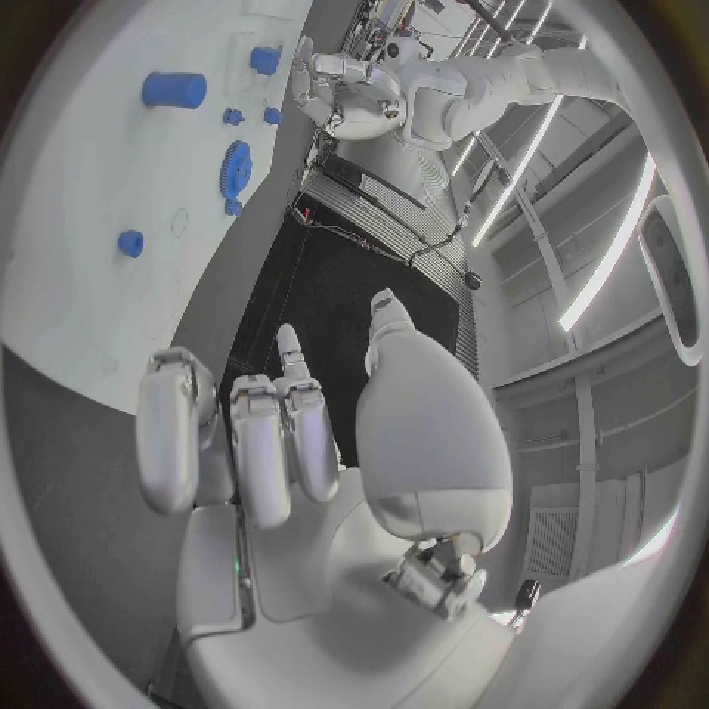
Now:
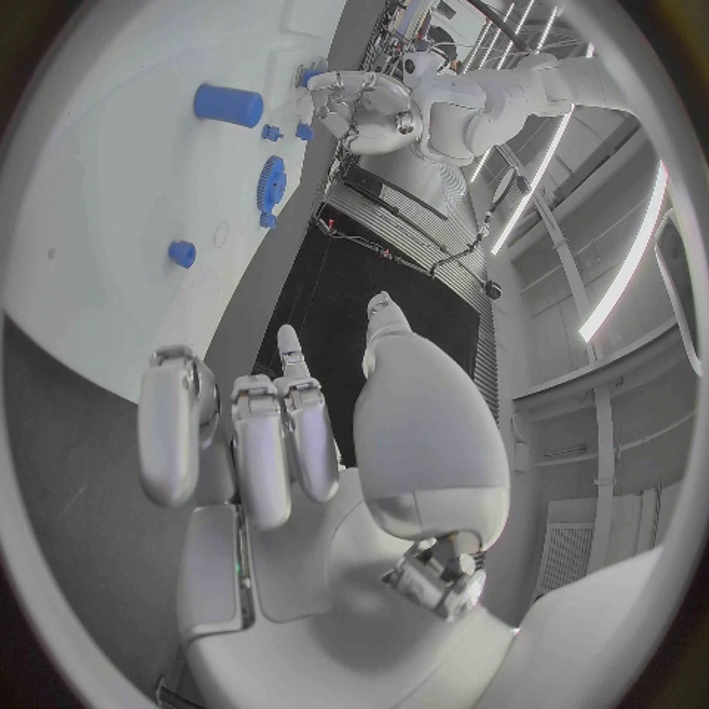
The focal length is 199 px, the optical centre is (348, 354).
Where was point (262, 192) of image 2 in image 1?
[225, 179]
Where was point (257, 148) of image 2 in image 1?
[218, 133]
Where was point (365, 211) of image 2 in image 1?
[343, 201]
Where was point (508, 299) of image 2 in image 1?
[488, 290]
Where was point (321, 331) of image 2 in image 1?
[298, 323]
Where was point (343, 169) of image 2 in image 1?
[321, 157]
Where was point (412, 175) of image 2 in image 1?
[392, 163]
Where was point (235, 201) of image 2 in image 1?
[194, 188]
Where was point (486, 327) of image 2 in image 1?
[466, 317]
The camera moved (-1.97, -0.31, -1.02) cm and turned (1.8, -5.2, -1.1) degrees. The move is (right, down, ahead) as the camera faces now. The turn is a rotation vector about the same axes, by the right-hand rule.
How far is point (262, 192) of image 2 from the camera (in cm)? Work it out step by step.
In image 1: (225, 179)
Lens distortion: too large to triangulate
Depth by eye ~ 19.6 cm
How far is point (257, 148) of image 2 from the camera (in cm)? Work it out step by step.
In image 1: (218, 133)
Lens distortion: too large to triangulate
Depth by eye ~ 15.3 cm
